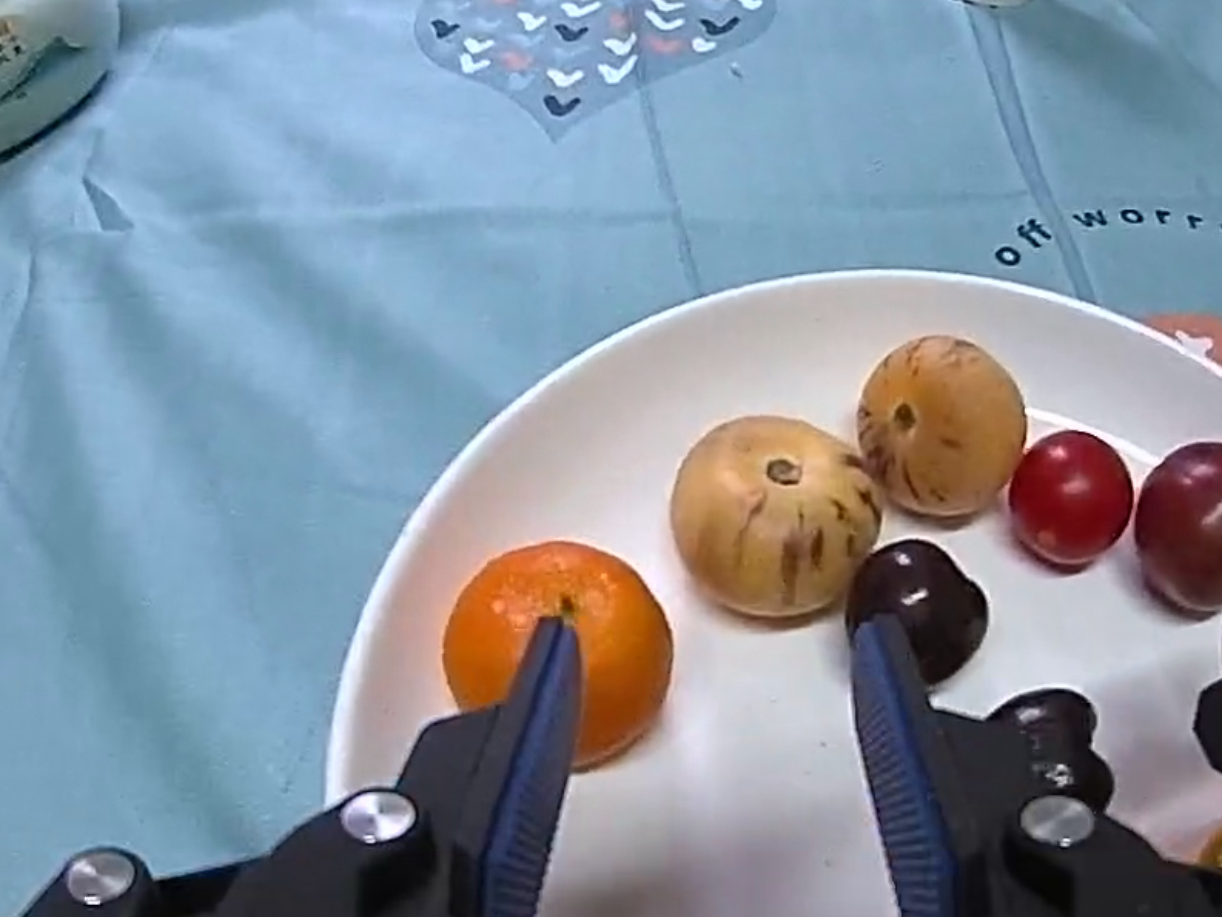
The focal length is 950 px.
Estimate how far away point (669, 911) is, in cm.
16.7
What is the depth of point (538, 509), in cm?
20.7
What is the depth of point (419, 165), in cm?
32.8
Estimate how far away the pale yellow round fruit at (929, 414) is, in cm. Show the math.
Real size ≈ 4.2 cm
Opposite edges: (879, 364), (1004, 489)
Size in pixels = √((1004 − 879)² + (489 − 364)²) = 177 px
Depth = focal length × real size / size in pixels = 950 × 4.2 / 177 = 22.5 cm
